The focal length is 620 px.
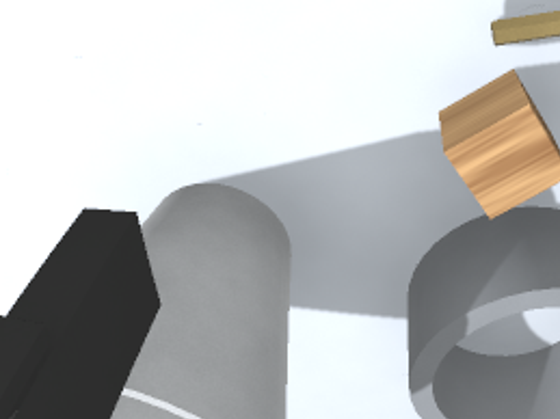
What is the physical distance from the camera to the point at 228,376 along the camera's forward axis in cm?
16.0

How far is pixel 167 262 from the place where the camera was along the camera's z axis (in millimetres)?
190

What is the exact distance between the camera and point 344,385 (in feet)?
0.965

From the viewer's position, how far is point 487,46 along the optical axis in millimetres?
190

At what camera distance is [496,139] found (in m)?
0.177
